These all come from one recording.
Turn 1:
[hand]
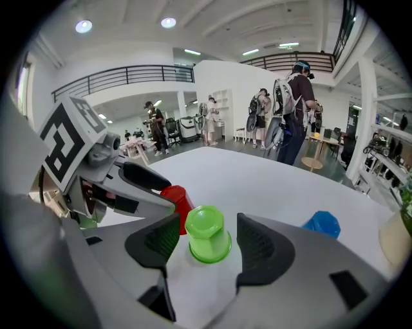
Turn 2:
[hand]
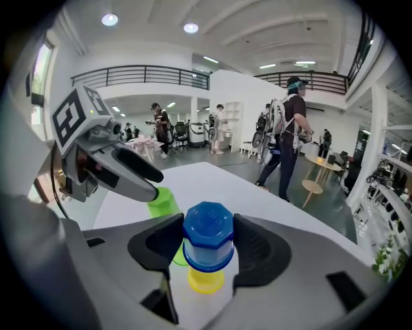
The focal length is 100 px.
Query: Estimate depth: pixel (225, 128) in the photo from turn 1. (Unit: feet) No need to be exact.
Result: 14 ft.
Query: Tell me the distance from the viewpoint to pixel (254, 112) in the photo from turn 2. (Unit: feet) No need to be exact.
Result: 12 ft.
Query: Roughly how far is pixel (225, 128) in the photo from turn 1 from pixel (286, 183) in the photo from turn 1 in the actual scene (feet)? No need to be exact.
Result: 14 ft.
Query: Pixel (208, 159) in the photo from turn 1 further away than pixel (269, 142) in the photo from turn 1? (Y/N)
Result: N.
